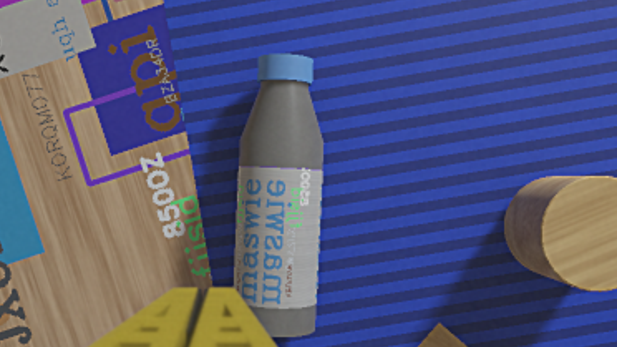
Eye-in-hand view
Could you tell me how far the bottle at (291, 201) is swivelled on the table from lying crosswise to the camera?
87 degrees.
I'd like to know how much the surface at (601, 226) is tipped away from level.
0 degrees.
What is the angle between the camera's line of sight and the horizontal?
88 degrees.
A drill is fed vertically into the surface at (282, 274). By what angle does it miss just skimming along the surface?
80 degrees.
